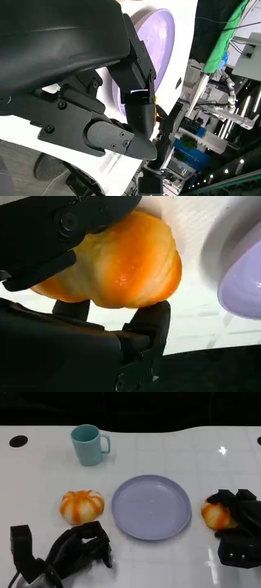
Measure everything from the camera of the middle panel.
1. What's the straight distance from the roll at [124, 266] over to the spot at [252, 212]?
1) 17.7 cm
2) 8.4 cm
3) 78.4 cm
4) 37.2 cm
2
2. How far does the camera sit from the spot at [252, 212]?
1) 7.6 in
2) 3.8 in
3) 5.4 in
3
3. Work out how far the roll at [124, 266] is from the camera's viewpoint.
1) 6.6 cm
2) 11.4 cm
2
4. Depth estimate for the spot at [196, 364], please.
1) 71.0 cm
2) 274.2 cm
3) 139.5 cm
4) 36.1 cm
1
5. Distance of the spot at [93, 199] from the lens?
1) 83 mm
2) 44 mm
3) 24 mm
1
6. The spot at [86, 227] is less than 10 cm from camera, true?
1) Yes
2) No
1
